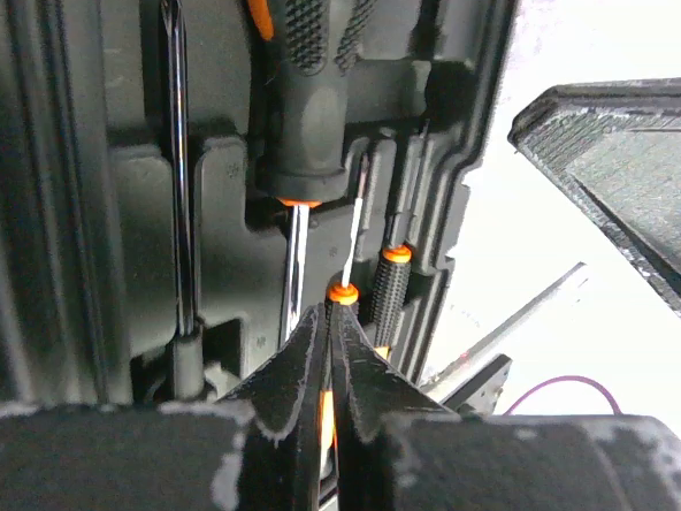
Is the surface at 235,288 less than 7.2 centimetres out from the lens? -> No.
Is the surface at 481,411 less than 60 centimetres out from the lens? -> Yes.
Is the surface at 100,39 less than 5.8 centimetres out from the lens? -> No.
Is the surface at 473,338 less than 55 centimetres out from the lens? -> Yes.
